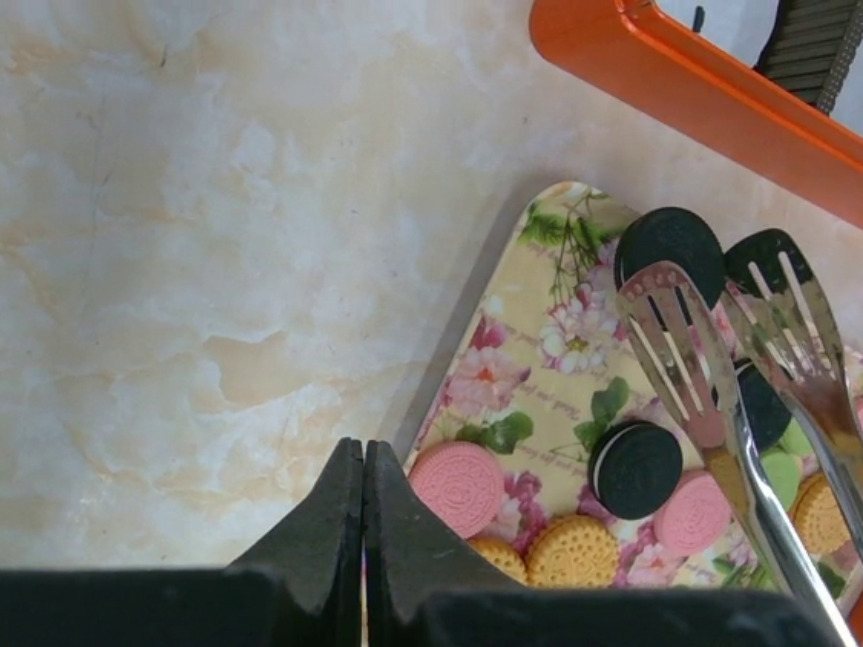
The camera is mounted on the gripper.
To shrink the gap between the pink cookie at x=456, y=476 and the black cookie at x=636, y=460, which way in the picture should the pink cookie at x=456, y=476 be slid, right or left? Answer in JSON.
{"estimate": "right"}

If the gripper's shell got scuffed by the orange cookie at x=572, y=558, which side, left or right in the camera's view, would the scuff least likely be on? Answer in JSON.
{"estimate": "left"}

Would nudging the pink cookie at x=456, y=476 rightward in the camera's view give it more room from the black cookie at x=636, y=460? Answer in JSON.
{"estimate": "no"}

